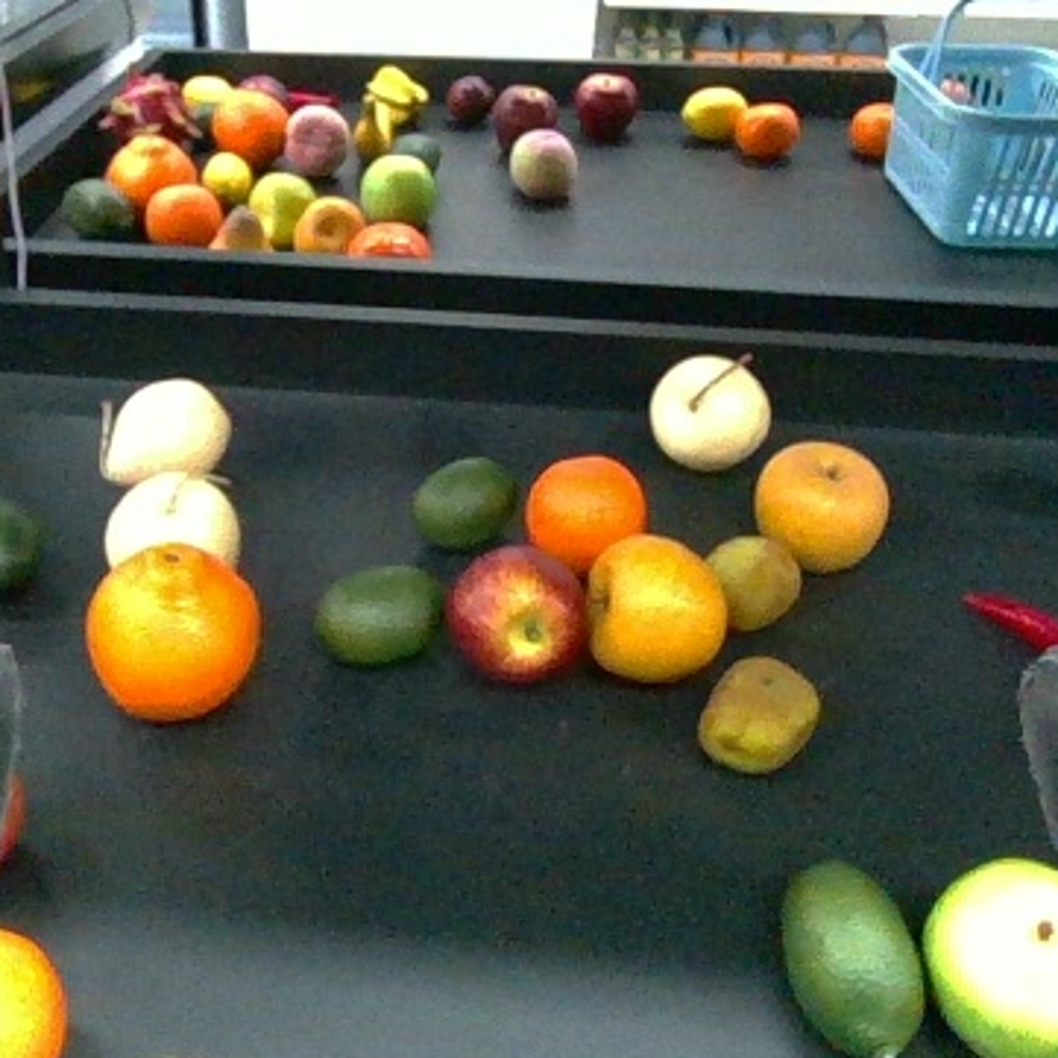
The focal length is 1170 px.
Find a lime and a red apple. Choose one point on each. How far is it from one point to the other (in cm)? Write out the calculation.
Lime: pixel (848, 956), depth ≈ 49.7 cm
Red apple: pixel (517, 611), depth ≈ 67.0 cm
Gap across the image ≈ 17.6 cm
Depth gap = 67.0 - 49.7 = 17.3 cm
Straight-line distance = √(gap across the image² + depth gap²) = √(17.6² + 17.3²) = 24.7 cm
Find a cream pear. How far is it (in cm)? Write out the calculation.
Position in the image: (710, 408)
Opposite edges: (649, 414), (772, 414)
Apparent size = 772 - 649 = 123 px
True size ≈ 9.1 cm
Distance from the camera = focal length × true size / apparent size = 1170 × 9.1 / 123 = 86.6 cm
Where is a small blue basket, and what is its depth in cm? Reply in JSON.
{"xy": [1012, 133], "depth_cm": 128.7}
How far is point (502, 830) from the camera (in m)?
0.60
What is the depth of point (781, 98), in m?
1.78
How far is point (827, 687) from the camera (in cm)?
68.6
